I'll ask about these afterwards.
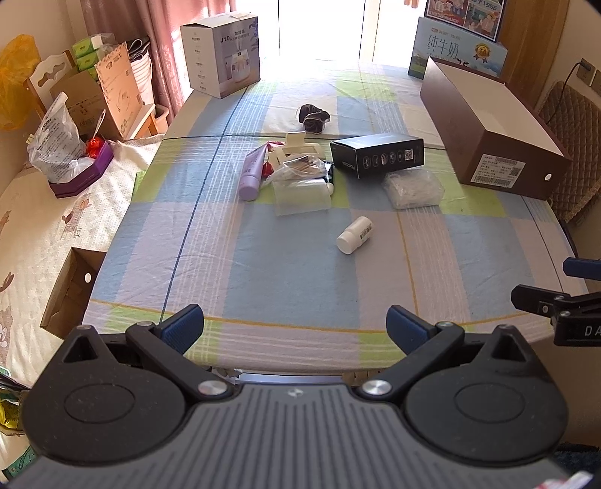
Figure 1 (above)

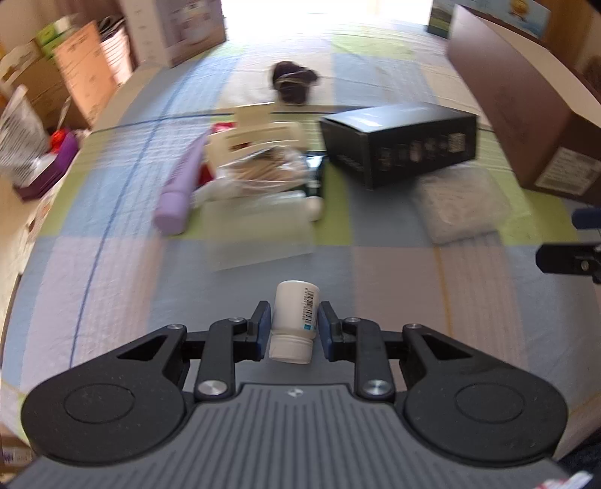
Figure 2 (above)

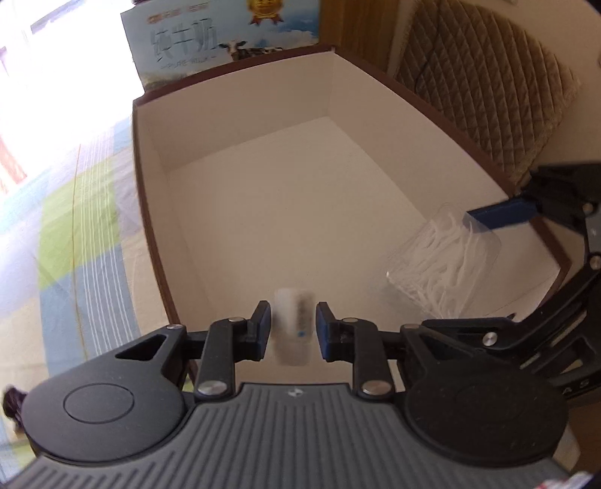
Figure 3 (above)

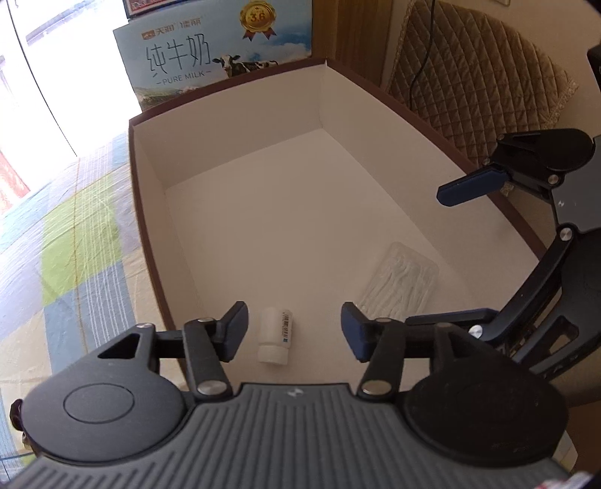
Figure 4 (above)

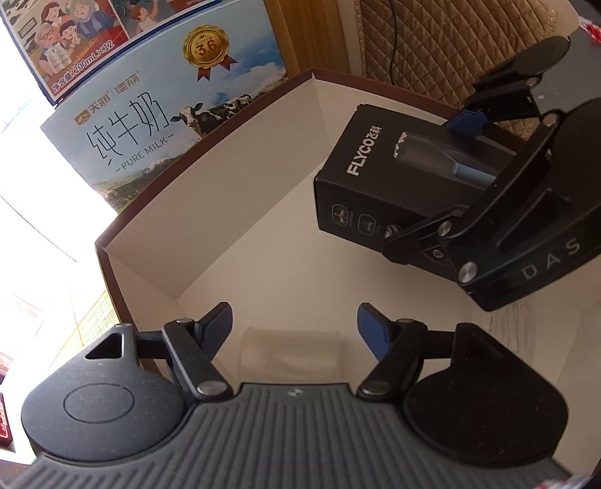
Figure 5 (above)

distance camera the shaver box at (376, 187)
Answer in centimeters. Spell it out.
Thirteen centimetres
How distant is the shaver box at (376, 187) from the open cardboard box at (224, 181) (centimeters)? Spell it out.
Fourteen centimetres
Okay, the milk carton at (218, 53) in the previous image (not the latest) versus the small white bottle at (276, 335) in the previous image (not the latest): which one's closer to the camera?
The small white bottle
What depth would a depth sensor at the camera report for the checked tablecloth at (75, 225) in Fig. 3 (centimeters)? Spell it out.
Twenty-nine centimetres
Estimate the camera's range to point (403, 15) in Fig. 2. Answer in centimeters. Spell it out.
One hundred fifteen centimetres
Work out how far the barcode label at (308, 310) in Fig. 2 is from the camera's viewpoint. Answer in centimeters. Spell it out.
Fourteen centimetres
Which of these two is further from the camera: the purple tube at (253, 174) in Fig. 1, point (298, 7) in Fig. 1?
Point (298, 7) in Fig. 1
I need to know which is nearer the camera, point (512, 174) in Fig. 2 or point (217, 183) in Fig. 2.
Point (217, 183) in Fig. 2
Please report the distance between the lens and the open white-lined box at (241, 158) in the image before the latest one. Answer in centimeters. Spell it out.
Thirty-five centimetres
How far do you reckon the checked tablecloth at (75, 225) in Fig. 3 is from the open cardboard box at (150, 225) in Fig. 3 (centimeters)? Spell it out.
Twenty-four centimetres
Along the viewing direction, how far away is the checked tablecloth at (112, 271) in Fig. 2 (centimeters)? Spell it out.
Twenty centimetres
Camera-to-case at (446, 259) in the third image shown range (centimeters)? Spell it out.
Fifteen centimetres
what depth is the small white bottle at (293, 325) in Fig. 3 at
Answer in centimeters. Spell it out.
Thirteen centimetres
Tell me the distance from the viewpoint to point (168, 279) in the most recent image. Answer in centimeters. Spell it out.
Twenty-four centimetres
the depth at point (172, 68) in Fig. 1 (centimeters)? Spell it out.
One hundred thirty-four centimetres
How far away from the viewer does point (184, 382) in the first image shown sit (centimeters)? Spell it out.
Six centimetres
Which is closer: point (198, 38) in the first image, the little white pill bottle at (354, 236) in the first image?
The little white pill bottle at (354, 236) in the first image
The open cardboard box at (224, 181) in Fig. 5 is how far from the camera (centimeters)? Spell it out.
Twenty-three centimetres
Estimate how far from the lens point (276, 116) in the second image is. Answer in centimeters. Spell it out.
Twenty-nine centimetres
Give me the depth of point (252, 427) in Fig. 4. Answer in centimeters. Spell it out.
Five centimetres
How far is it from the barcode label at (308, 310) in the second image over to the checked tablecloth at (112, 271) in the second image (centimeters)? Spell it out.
Seventeen centimetres
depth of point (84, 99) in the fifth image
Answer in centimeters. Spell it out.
Twenty centimetres
